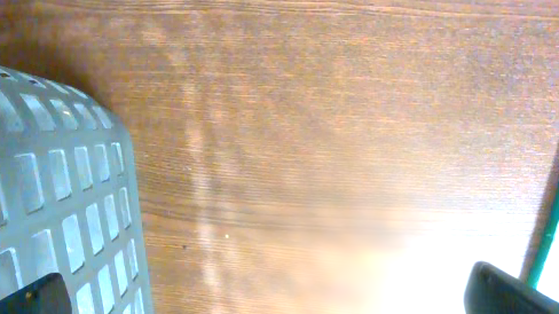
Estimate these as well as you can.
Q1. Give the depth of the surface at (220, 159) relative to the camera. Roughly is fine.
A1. The camera is 29 cm from the surface at (220, 159).

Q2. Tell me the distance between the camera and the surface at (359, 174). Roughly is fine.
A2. Approximately 28 cm.

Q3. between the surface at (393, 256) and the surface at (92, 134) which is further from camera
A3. Farther: the surface at (393, 256)

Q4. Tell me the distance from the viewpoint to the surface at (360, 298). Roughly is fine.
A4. 30 cm.

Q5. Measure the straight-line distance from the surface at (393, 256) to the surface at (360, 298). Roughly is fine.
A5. I'd say 4 cm.

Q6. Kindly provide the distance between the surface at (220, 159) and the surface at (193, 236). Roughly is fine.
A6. Approximately 7 cm.

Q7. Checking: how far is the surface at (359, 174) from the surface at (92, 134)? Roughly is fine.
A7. About 19 cm, straight-line.

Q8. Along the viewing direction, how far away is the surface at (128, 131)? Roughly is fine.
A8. Maybe 30 cm.

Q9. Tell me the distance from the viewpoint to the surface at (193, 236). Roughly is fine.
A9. Roughly 30 cm.

